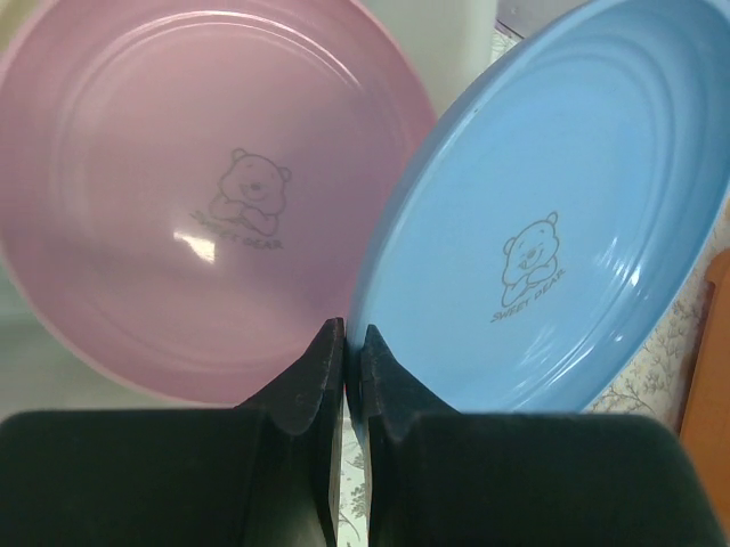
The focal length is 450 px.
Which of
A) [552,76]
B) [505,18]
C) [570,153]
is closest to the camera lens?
[552,76]

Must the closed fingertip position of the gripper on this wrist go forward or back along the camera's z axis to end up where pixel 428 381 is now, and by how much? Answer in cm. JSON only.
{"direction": "forward", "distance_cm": 3.6}

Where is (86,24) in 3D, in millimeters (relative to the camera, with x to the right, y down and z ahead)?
(-107, -100, 175)

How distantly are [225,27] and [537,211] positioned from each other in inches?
6.33

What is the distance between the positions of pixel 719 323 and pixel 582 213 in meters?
0.463

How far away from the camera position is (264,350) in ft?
0.751

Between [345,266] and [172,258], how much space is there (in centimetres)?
8.8

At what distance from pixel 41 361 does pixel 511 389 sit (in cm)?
24.5

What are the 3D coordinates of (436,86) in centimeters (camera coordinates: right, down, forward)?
(4.4, -10.6, 24.6)

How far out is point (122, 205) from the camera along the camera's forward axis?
19.9 cm

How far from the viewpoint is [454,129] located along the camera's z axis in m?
0.106

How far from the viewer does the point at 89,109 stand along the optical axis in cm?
18.8

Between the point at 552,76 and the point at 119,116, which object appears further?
the point at 119,116

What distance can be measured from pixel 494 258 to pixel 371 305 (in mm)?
71

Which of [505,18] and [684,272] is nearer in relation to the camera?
[684,272]

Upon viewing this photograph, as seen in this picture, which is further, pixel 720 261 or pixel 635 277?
pixel 720 261

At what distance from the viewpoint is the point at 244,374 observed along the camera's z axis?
22.1cm

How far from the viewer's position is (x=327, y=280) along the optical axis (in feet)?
0.795

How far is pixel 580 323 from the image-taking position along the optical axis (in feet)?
0.742

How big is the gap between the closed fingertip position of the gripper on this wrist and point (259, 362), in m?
0.094

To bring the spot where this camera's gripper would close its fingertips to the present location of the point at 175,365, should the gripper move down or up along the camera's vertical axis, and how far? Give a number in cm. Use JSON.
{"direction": "down", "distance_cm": 2.2}

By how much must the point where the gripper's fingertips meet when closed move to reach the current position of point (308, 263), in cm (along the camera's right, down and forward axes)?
(-2.4, -2.5, 8.9)

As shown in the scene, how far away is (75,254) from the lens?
192 mm

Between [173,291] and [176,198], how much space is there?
43 millimetres

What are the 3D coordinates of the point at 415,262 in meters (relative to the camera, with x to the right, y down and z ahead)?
(0.019, -0.005, 0.146)

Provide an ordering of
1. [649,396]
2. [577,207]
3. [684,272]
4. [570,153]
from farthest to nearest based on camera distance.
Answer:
[649,396], [684,272], [577,207], [570,153]

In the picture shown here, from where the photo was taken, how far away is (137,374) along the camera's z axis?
19.0 cm
